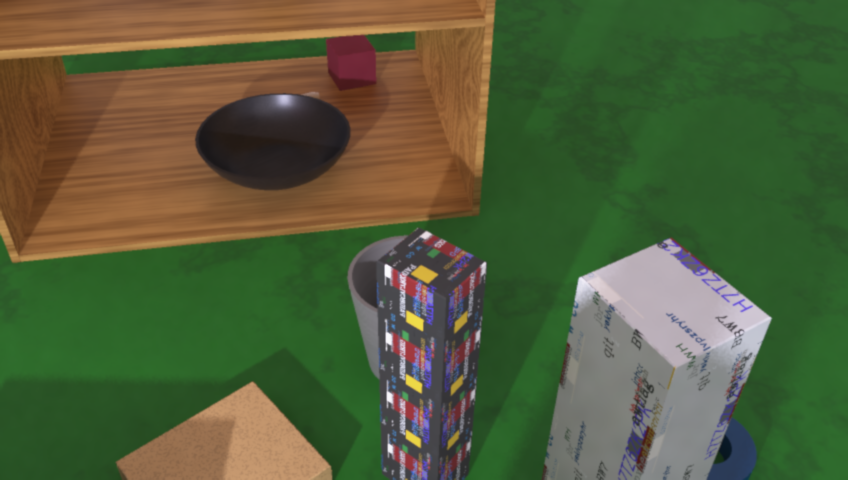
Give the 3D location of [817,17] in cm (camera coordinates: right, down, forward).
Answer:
(51.2, -28.9, 111.2)

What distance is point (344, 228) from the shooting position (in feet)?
2.538

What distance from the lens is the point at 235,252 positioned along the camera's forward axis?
747mm

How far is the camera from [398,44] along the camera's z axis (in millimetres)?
1038

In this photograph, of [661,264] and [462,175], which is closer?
[661,264]

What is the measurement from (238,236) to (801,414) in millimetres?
478

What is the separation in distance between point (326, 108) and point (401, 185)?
11.5cm

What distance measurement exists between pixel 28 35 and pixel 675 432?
0.524 m

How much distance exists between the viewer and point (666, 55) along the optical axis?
3.373 ft

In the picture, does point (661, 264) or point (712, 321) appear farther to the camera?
point (661, 264)

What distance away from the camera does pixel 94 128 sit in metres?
0.877

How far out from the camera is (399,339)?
47.7 cm

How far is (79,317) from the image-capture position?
0.685 m

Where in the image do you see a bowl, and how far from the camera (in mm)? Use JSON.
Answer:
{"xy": [273, 140], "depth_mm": 858}

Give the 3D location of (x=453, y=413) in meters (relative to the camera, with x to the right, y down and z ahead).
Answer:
(0.017, 0.103, 0.507)

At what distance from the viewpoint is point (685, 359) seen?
396 mm

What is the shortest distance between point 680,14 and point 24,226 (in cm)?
82.3
